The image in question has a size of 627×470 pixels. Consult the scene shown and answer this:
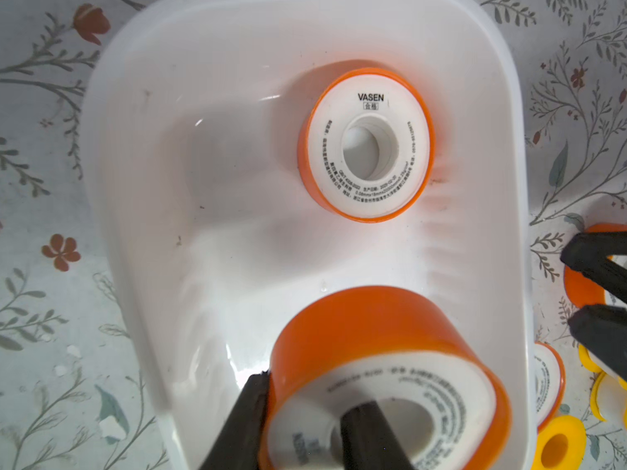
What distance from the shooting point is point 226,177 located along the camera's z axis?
14.3 cm

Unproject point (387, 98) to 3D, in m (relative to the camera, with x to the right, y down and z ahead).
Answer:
(0.036, -0.063, 0.137)

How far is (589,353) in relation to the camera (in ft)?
0.740

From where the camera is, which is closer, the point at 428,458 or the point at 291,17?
the point at 428,458

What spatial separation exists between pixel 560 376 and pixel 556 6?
9.14 inches

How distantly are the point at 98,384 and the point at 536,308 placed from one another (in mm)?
288

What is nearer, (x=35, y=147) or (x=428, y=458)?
(x=428, y=458)

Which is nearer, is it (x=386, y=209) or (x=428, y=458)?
(x=428, y=458)

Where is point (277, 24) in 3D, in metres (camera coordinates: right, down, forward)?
(-0.013, -0.073, 0.102)

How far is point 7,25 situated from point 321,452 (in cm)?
20.1

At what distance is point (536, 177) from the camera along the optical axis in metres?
0.192

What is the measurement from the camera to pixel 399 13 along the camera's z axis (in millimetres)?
109

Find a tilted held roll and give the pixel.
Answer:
(369,328)

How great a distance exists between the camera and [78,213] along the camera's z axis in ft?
0.448

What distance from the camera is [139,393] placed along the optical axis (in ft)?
0.508

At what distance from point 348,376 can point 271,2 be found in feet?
0.359

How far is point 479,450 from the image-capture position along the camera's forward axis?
8.1cm

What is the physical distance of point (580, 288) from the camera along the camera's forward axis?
20.8 cm
